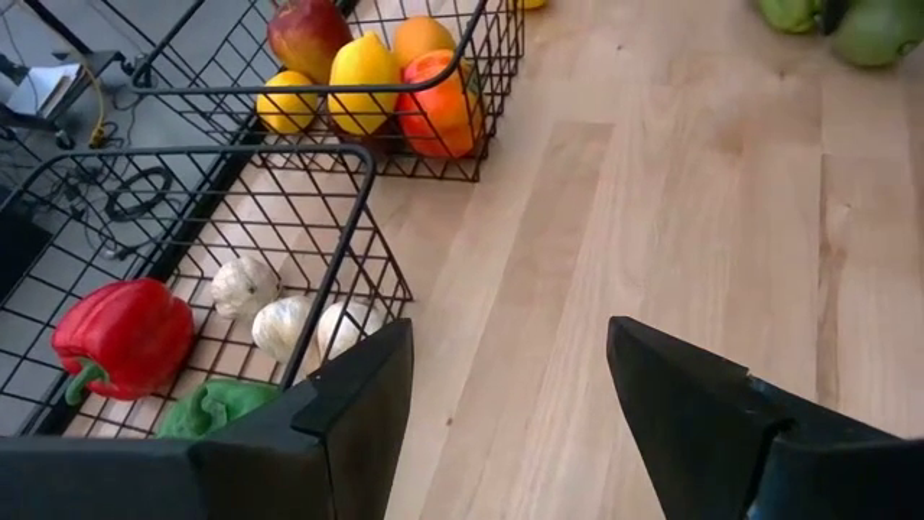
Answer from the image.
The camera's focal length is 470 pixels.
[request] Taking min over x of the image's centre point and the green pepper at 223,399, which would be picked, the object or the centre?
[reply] the object
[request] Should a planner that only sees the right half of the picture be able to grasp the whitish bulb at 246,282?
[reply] no
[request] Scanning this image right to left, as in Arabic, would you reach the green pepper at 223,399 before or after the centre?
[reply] after
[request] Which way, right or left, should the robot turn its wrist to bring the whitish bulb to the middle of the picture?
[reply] left
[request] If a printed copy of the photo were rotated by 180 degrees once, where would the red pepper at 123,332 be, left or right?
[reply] right
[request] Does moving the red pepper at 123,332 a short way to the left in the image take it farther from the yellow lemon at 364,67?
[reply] yes
